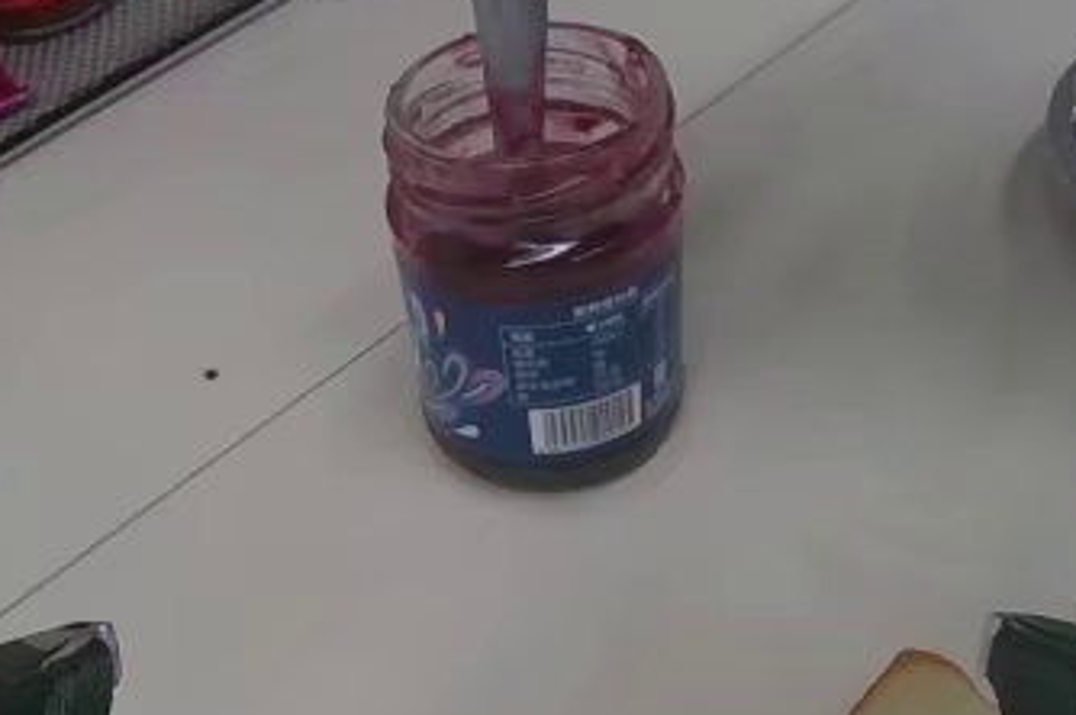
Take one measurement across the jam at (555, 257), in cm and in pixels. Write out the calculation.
Physical size ≈ 5.3 cm
Edges: (399, 264), (679, 252)
Apparent size = √((679 - 399)² + (264 - 252)²) = 280 px
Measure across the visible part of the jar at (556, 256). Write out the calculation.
Physical size ≈ 5.2 cm
Edges: (399, 264), (676, 251)
Apparent size = √((676 - 399)² + (264 - 251)²) = 277 px
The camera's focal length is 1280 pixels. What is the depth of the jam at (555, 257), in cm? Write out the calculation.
Depth = focal length · physical size / apparent size = 1280 · 5.3 / 280 = 24.2 cm
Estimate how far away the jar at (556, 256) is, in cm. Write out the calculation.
Depth = focal length · physical size / apparent size = 1280 · 5.2 / 277 = 24.0 cm
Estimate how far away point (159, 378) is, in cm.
31.9
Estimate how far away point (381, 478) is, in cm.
28.5
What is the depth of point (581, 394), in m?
0.251
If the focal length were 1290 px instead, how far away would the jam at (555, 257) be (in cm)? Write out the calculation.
Depth = focal length · physical size / apparent size = 1290 · 5.3 / 280 = 24.4 cm
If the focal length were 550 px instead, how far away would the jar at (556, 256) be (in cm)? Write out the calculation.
Depth = focal length · physical size / apparent size = 550 · 5.2 / 277 = 10.3 cm
